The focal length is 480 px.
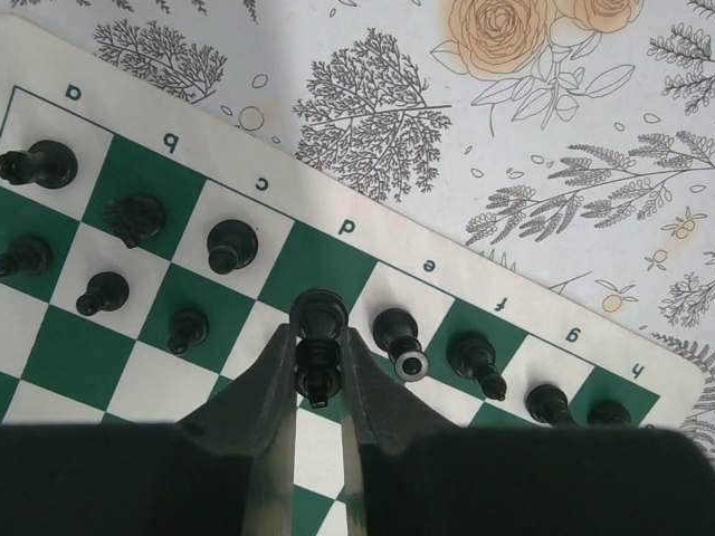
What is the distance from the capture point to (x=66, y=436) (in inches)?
1.25

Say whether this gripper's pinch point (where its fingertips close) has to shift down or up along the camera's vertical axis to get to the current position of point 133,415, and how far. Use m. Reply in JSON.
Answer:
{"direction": "down", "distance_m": 0.044}

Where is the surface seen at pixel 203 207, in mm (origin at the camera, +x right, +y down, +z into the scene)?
(-60, -24, 183)

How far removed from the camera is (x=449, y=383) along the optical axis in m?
0.21

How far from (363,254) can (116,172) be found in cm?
10.0

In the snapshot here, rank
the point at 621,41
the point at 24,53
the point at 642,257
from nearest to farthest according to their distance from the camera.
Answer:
the point at 24,53 < the point at 621,41 < the point at 642,257

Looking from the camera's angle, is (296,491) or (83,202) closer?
(83,202)

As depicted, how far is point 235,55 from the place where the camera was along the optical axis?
0.567ft

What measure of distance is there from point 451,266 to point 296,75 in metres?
0.10

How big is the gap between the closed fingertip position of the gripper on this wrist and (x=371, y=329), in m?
0.06

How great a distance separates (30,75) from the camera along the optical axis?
16.5 cm

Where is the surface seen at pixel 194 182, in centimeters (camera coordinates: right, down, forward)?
(-6.3, -3.3, 18.1)

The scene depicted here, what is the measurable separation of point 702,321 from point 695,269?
25 millimetres

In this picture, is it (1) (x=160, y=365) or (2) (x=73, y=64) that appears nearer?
(2) (x=73, y=64)

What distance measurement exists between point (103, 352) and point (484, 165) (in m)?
0.17

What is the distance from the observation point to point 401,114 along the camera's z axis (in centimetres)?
18.5

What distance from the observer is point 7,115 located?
16.7 cm

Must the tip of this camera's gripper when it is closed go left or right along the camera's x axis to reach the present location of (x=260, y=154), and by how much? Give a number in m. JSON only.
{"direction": "left", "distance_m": 0.026}

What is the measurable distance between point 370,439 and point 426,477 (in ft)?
0.08

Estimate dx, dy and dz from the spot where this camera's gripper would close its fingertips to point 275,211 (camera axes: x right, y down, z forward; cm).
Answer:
(-2.1, -4.2, 3.9)

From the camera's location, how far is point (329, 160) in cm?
18.6

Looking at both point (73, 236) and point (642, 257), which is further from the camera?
point (642, 257)

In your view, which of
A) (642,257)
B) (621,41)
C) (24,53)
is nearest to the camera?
(24,53)

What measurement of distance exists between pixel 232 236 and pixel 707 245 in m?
0.20

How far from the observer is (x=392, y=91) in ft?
0.60

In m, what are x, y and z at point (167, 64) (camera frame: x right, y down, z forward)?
(-0.070, -0.074, 0.171)

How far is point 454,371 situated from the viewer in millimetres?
212
